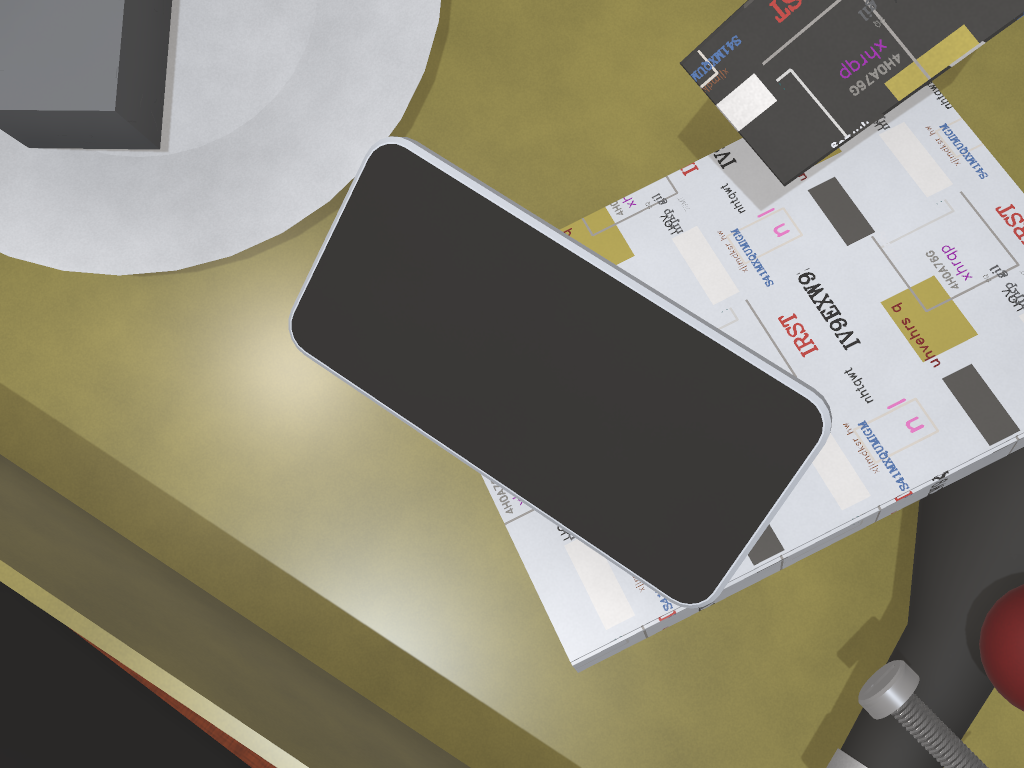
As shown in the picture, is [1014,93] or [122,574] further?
[1014,93]

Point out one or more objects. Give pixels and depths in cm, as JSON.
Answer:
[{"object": "phone", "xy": [556, 372], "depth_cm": 31.9}]

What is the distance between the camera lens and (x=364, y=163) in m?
0.326

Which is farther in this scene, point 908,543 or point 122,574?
point 908,543

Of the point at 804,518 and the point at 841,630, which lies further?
the point at 841,630

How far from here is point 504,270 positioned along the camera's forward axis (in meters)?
0.318

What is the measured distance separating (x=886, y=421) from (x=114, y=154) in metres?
0.288

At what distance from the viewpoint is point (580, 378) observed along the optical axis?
0.318m

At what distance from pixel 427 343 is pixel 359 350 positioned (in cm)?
2.2

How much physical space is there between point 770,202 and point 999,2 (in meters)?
0.141

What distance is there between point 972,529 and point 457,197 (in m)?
0.190

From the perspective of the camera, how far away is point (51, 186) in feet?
1.350

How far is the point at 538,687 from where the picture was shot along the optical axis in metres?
0.403

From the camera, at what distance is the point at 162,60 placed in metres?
0.412

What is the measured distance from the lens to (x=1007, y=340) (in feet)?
1.118

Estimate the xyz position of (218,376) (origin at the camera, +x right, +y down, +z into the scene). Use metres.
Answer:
(-0.108, -0.003, 0.415)

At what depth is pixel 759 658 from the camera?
405 mm

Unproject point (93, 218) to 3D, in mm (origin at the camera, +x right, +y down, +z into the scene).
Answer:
(-150, -59, 407)
